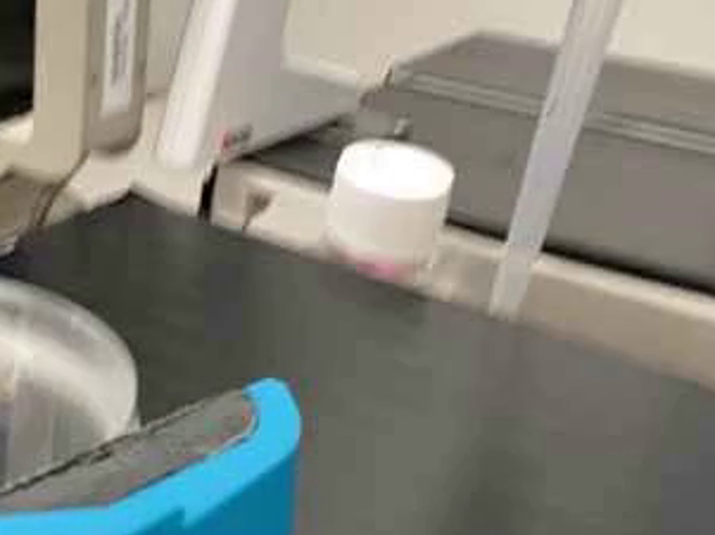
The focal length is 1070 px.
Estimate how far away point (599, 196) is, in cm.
48.2
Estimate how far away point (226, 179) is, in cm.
42.3
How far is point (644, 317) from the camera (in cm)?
39.3
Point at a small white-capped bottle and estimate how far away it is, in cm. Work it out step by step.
Location: (390, 198)
Edges: (330, 186), (443, 223)
Size in the image = sqrt((443 - 330)**2 + (223 - 186)**2) = 119 px
Real size ~ 3.9 cm
Depth = focal length * real size / size in the image = 1070 * 3.9 / 119 = 35.1 cm
